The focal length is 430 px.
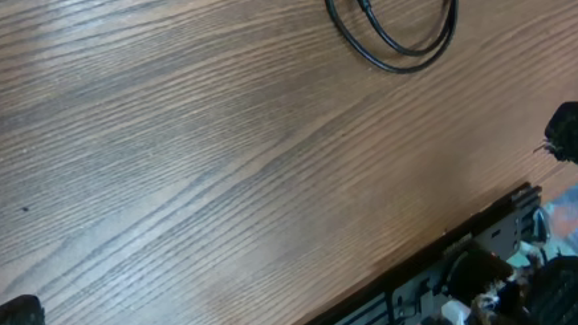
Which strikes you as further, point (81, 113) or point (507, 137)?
point (507, 137)

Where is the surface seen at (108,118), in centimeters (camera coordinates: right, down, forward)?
(-11.8, -2.8, 27.3)

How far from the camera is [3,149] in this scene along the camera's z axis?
0.25 metres

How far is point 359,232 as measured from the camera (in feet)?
1.42

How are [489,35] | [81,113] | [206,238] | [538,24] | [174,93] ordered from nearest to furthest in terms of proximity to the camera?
[81,113]
[174,93]
[206,238]
[489,35]
[538,24]

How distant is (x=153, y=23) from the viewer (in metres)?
0.27

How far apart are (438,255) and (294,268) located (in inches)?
6.69

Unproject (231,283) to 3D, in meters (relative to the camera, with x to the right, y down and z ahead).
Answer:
(-0.051, 0.105, 0.370)

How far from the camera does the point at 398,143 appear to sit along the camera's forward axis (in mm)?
419

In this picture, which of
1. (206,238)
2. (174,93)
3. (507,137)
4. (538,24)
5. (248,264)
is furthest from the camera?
(507,137)

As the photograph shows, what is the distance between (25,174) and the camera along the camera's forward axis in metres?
0.26

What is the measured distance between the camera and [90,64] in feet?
0.84

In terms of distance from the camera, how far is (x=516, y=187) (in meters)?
0.55

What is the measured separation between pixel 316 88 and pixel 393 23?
0.290ft

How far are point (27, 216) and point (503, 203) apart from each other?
0.50 metres

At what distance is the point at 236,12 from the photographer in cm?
29.6

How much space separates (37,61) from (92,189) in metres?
0.09

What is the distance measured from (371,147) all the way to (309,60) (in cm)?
11.0

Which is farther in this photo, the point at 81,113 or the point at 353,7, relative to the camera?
the point at 353,7

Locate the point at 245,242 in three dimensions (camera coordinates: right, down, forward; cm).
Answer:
(-3.7, 6.7, 36.3)

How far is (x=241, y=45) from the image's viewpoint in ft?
1.00

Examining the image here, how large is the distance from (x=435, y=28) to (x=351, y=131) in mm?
121

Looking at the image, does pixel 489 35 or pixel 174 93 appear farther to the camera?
pixel 489 35
